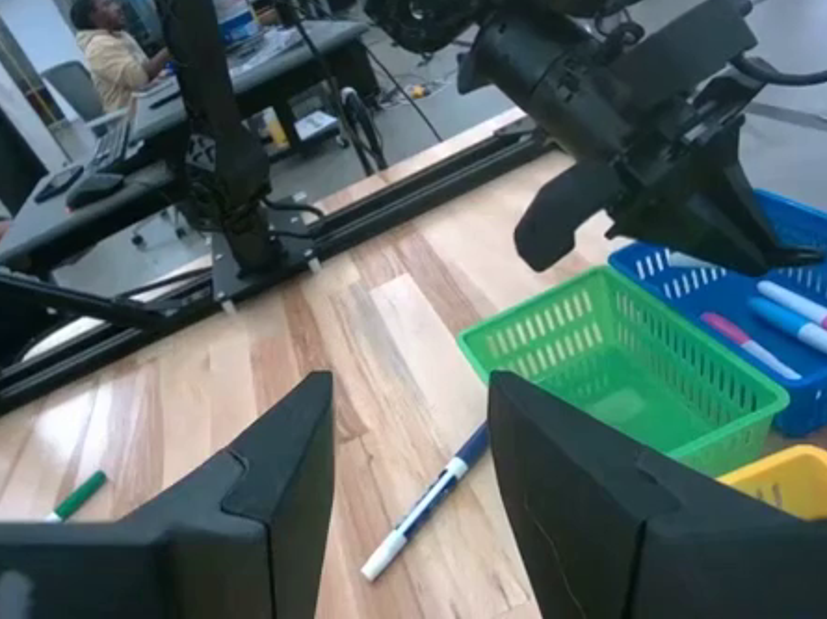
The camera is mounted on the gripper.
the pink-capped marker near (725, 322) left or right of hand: right
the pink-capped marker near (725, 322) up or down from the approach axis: down
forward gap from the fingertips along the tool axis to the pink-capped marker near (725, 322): 10.2 inches
